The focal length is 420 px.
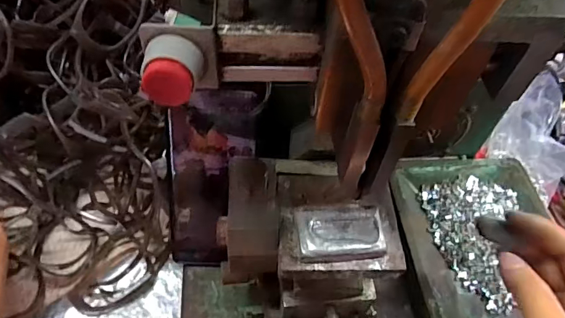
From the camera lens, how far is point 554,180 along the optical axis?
57.9 cm

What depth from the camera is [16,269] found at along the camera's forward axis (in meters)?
0.455

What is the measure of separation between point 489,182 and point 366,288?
0.268m

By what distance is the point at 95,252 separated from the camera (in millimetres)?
461

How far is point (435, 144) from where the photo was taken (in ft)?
1.538

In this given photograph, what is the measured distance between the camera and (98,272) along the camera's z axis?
0.454 metres

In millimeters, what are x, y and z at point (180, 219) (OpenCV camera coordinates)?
(-95, 56, 395)

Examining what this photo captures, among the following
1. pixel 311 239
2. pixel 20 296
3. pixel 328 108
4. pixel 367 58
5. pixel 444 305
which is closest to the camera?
pixel 367 58

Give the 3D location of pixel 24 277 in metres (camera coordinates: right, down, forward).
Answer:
(-0.277, 0.127, 0.457)

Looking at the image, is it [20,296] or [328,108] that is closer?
[328,108]

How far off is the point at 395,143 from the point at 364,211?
3.57 inches

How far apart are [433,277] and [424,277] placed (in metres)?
0.013

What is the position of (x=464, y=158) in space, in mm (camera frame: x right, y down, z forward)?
(218, 0, 508)

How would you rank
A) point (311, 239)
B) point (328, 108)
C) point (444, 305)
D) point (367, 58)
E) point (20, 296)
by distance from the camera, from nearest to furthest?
point (367, 58)
point (328, 108)
point (311, 239)
point (444, 305)
point (20, 296)

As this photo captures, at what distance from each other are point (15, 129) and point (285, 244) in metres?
0.315

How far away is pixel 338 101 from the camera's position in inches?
7.32

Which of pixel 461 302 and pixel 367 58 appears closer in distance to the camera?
pixel 367 58

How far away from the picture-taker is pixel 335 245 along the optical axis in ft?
0.842

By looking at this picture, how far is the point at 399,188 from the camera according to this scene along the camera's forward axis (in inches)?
18.07

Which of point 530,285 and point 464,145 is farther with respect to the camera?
point 464,145

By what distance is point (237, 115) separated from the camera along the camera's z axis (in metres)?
0.357

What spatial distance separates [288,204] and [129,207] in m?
0.278

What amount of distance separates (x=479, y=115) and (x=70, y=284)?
1.528 feet
